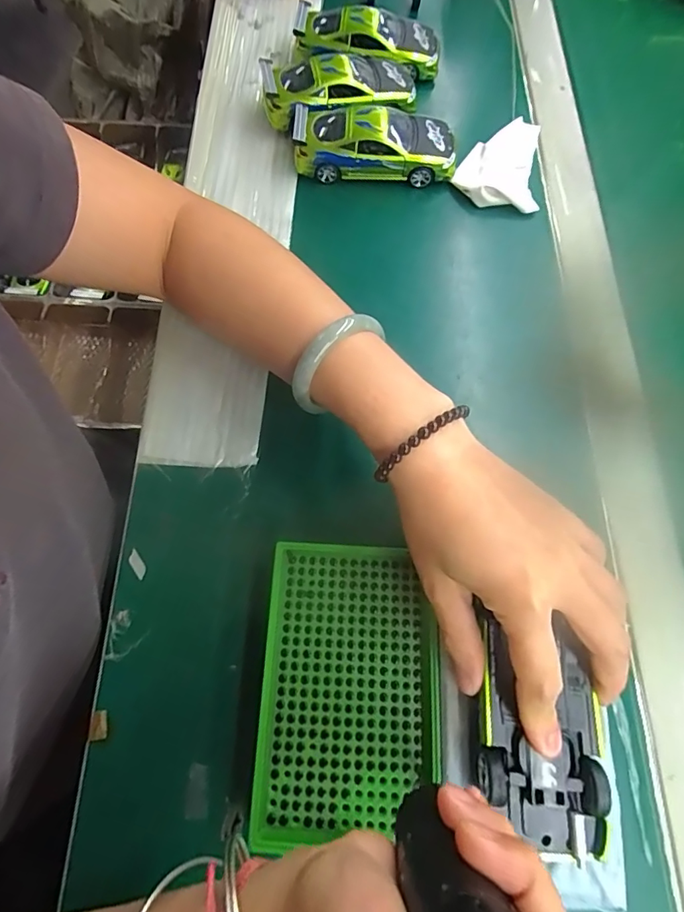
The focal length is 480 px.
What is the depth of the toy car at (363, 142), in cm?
39.4
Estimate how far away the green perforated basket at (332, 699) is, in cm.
26.1
